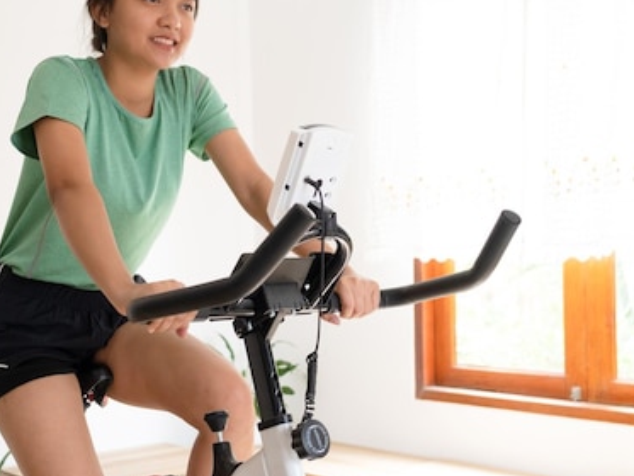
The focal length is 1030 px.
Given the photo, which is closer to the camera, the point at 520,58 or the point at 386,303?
the point at 386,303

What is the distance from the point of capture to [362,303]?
1.55 m

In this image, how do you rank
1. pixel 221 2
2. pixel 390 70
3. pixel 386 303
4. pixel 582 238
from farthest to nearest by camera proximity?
pixel 221 2, pixel 390 70, pixel 582 238, pixel 386 303

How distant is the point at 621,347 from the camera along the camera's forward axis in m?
3.17

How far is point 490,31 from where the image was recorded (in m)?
3.24

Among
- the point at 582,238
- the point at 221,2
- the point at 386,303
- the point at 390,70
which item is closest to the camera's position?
the point at 386,303

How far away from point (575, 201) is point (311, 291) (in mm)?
1681

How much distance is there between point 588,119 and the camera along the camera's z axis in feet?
9.75

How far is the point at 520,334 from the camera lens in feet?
11.2

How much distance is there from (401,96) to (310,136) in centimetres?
220

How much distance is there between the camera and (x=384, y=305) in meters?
1.63

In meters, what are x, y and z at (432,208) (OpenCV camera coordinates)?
(0.38, -0.10, 3.38)

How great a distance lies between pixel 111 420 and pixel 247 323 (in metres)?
2.53

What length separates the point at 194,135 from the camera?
2011 millimetres

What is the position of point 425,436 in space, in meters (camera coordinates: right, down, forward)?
(0.37, 0.68, 3.59)

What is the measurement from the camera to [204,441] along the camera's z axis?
1.86 m

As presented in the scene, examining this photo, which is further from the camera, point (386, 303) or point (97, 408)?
point (97, 408)

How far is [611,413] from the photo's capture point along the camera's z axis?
3088 millimetres

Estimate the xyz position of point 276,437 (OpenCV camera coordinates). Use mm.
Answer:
(-57, 279, 1447)

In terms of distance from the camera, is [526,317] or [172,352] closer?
[172,352]

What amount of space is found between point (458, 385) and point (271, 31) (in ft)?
5.38

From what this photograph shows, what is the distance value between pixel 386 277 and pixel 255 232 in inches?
31.8

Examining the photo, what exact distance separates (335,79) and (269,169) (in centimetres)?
48
